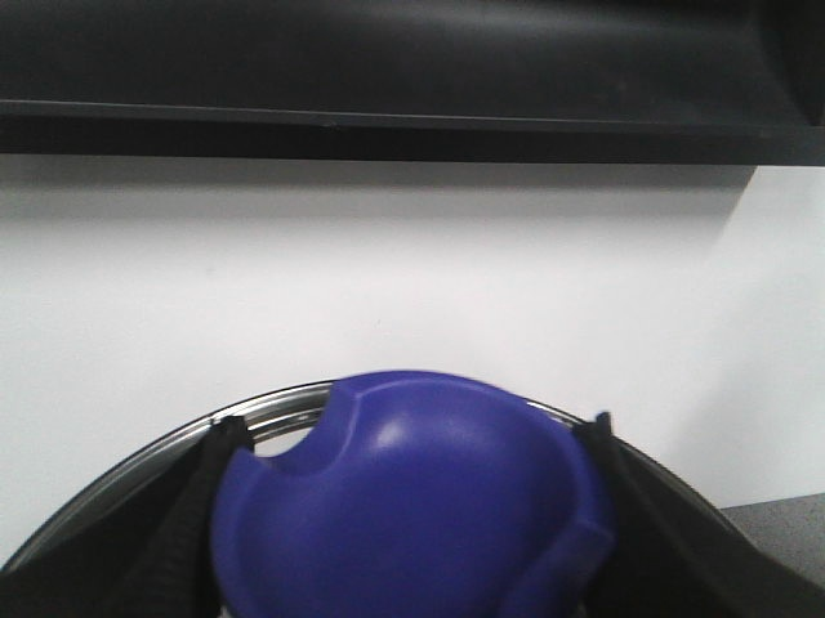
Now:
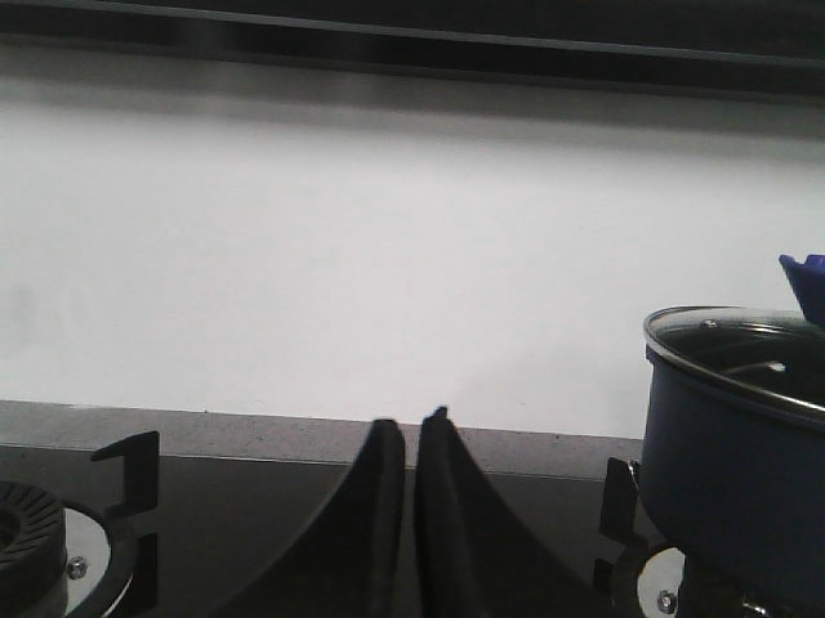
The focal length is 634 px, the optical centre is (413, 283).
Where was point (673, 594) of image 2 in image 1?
out of view
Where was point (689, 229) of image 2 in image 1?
[514, 314]
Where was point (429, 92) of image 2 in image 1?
[133, 160]
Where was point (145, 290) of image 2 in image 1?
out of view
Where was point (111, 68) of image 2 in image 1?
out of view
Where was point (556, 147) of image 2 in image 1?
[338, 227]
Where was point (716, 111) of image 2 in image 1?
[542, 167]
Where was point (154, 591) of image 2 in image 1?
out of view
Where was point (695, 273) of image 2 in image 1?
[523, 364]
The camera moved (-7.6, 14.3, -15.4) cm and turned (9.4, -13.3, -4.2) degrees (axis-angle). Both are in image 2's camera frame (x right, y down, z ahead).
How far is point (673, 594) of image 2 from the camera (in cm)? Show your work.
Match in image 1: out of view, so can't triangulate
Estimated depth ≈ 34.0 cm
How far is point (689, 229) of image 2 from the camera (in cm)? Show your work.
Match in image 1: (514, 314)
Lens distortion: small
With the camera's turn undone = (514, 314) rotated by (-9.4, 13.3, 4.2) degrees = (671, 440)
Shift in y = 440 - 229 = 211 px
Pixels from centre = 440 - 283 = 157 px
Depth = (focal length × move down - pixels from centre × move ahead) / shift = (634 × 14.3 - 157 × (-15.4)) / 211 = (9066.2 - (-2417.8)) / 211 = 11484 / 211 = 54.4 cm
